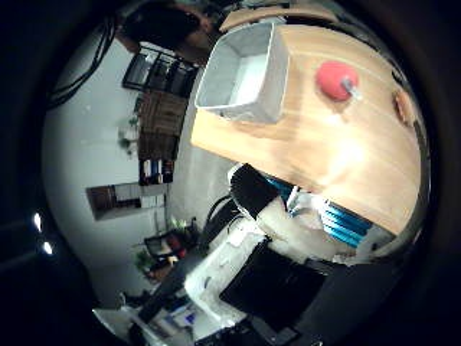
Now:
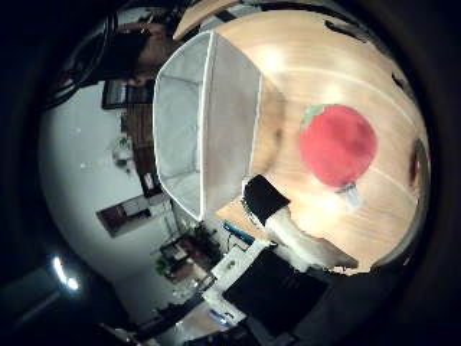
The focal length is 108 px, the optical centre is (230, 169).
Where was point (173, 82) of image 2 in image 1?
[228, 48]
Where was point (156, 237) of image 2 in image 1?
[141, 229]
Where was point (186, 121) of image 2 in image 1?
[229, 75]
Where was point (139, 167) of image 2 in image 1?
[141, 152]
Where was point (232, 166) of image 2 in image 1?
[276, 84]
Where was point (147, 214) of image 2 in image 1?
[137, 204]
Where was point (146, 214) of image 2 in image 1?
[136, 204]
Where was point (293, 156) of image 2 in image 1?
[313, 93]
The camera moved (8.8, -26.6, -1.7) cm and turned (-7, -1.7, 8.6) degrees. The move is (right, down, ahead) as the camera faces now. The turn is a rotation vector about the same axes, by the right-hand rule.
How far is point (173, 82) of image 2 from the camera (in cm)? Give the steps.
In image 1: (228, 48)
Lens distortion: too large to triangulate
Depth ≈ 23.9 cm
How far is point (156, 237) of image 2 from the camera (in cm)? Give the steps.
In image 1: (141, 229)
Lens distortion: too large to triangulate
Depth ≈ 274.0 cm
